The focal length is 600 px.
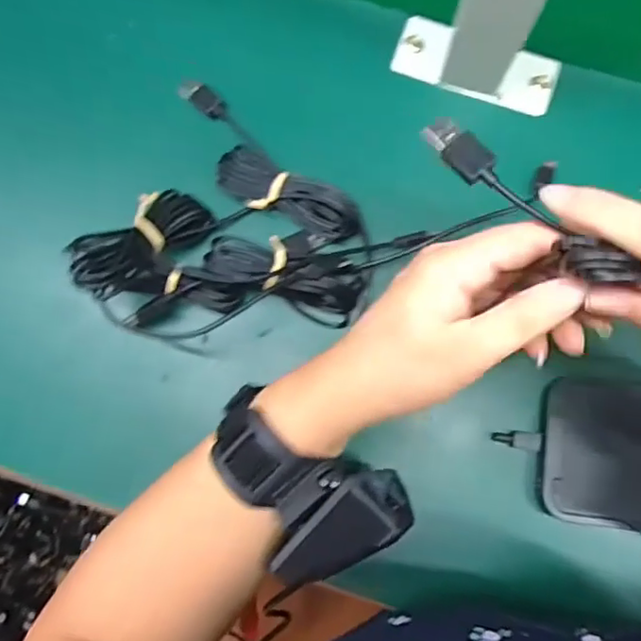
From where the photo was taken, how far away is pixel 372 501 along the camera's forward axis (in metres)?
0.25

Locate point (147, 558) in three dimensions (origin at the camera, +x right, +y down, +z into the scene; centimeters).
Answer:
(-8.1, 11.1, 28.7)

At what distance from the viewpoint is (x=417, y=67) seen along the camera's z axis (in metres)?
0.38

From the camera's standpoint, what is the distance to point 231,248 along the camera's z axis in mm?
340

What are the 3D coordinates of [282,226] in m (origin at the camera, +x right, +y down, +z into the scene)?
(-0.023, -0.057, 0.360)

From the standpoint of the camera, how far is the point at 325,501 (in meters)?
0.27

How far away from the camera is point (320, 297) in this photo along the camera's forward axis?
34.4 cm

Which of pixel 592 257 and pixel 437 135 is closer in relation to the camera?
pixel 592 257

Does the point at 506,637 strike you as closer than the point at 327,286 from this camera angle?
Yes

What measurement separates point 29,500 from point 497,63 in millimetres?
702

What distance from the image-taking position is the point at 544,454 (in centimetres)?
33.4

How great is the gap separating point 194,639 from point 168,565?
45 mm

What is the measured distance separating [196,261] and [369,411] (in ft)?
0.47

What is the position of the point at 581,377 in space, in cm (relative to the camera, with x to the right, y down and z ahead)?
(15.7, 3.4, 35.7)

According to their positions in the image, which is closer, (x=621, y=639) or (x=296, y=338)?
(x=621, y=639)

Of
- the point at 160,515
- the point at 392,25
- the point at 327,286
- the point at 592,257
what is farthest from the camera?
the point at 392,25

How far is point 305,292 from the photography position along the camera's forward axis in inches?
13.50

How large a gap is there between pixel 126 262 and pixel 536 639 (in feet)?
0.87

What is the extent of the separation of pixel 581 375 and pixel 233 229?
0.740 ft

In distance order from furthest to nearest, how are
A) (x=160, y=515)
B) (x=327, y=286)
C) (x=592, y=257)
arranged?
1. (x=327, y=286)
2. (x=160, y=515)
3. (x=592, y=257)

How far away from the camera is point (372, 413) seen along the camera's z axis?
0.25m

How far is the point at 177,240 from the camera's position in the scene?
0.35 meters

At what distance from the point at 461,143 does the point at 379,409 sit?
0.371 feet
